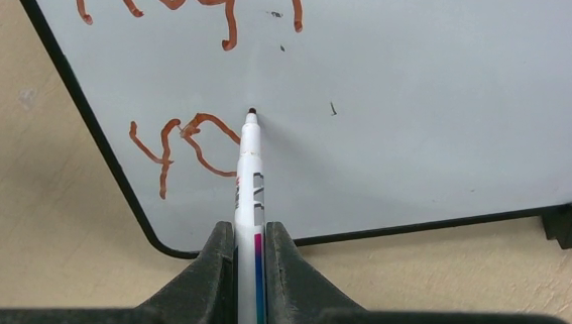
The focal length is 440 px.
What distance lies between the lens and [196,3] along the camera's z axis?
0.16 metres

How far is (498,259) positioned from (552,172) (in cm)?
6.5

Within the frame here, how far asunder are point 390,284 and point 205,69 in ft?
0.54

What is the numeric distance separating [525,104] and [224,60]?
12.8 centimetres

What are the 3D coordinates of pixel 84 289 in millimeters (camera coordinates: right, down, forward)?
(-130, 82, 269)

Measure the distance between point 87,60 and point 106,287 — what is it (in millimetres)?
158

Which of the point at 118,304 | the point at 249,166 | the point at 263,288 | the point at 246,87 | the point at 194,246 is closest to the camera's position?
the point at 263,288

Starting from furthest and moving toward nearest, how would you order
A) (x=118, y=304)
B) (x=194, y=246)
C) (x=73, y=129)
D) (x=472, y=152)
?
1. (x=73, y=129)
2. (x=118, y=304)
3. (x=194, y=246)
4. (x=472, y=152)

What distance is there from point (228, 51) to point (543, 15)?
0.12 m

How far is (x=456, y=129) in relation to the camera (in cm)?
20.1

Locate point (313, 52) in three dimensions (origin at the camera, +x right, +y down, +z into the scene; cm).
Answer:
(1.0, -4.3, 17.6)

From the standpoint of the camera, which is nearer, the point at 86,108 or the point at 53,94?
the point at 86,108

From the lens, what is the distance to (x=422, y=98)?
0.625 feet

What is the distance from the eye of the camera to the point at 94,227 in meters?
0.28

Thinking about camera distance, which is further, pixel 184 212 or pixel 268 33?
pixel 184 212

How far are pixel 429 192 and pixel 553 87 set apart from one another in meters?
0.07

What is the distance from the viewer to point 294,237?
0.787 ft

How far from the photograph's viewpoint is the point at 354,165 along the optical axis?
0.693 ft

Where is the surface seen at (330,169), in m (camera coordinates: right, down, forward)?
(0.021, 0.004, 0.212)

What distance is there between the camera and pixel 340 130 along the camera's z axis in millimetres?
200

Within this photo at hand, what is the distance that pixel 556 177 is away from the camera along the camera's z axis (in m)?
0.22

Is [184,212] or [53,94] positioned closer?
[184,212]

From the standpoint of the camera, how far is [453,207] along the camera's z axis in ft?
0.75
